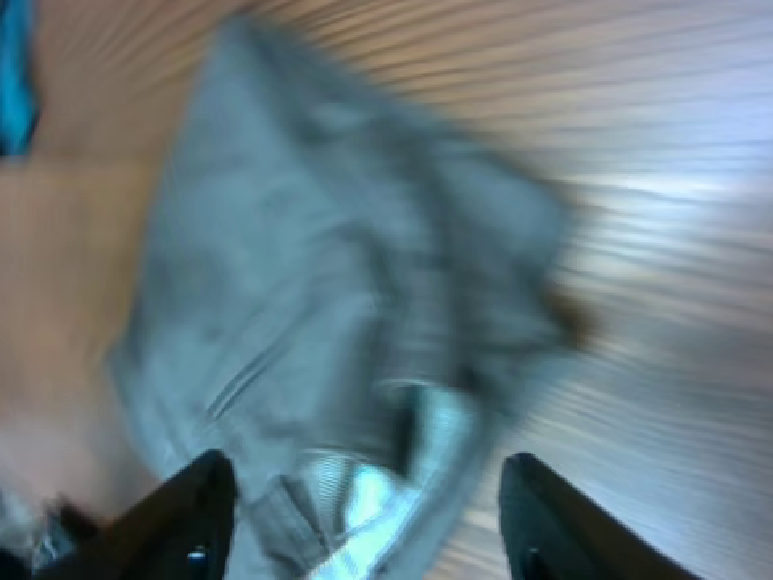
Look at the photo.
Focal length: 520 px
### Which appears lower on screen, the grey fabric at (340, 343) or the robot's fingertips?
the robot's fingertips

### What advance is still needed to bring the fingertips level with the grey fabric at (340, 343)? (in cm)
15.4 cm

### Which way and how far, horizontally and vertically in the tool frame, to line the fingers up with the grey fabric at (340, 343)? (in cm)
1.4 cm to the left, then 6.3 cm down

